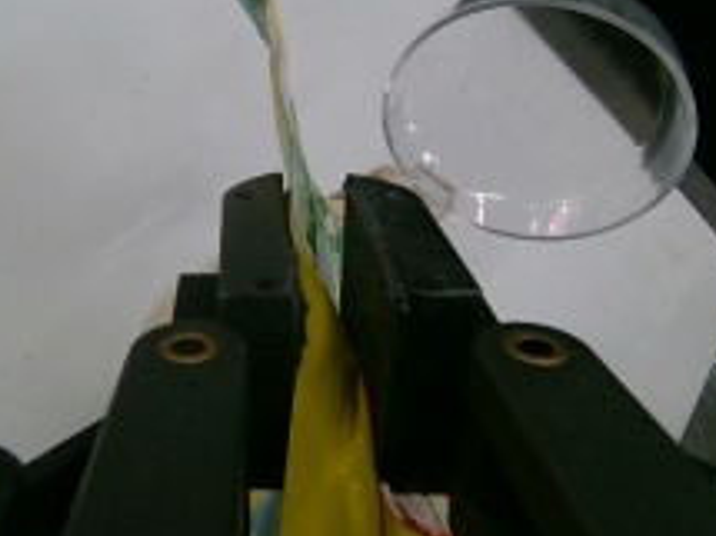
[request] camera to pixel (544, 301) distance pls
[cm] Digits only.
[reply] 39.8
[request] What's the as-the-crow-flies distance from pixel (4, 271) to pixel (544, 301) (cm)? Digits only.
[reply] 26.9
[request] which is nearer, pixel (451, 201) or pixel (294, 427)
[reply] pixel (294, 427)
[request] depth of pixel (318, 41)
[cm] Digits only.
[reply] 36.4
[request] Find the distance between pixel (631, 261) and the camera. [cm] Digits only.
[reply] 44.0
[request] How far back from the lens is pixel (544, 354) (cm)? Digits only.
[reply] 7.9
